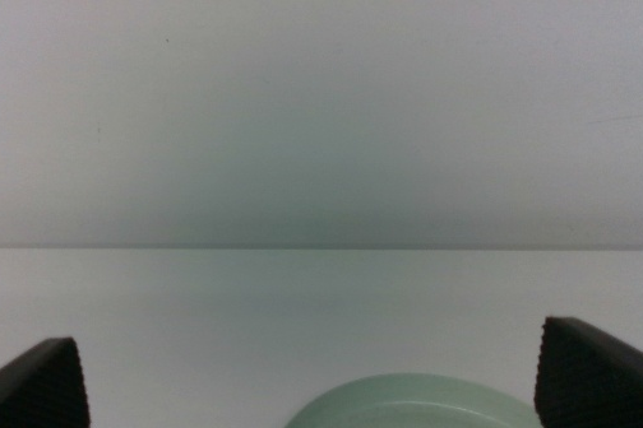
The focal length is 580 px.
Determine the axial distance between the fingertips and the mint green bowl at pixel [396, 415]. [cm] approximately 22.9 centimetres
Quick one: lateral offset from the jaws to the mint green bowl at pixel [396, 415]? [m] 0.066 metres right
